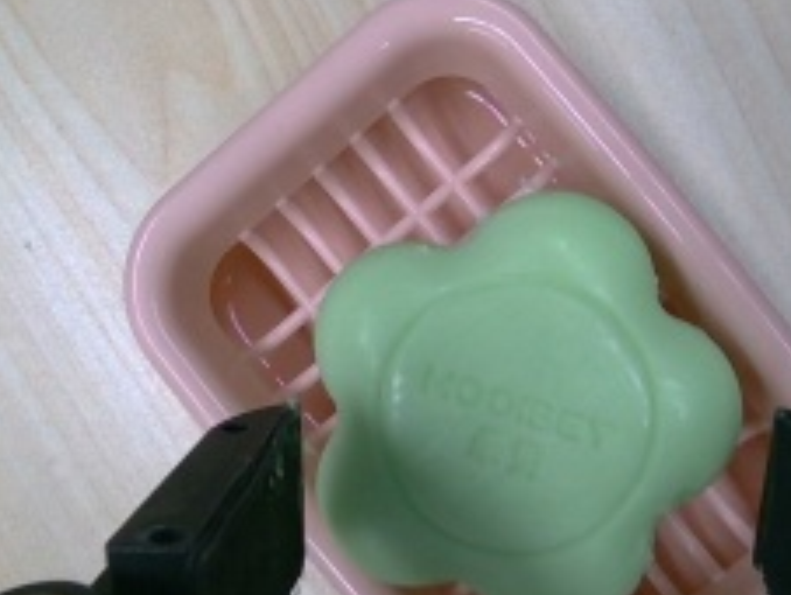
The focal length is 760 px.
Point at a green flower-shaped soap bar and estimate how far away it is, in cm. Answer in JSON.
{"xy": [537, 404], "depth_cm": 10.7}
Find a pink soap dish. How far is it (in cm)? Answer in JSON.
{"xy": [439, 117], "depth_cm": 14.7}
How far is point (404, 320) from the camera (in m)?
0.106
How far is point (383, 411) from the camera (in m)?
0.108
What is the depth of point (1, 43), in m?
0.157
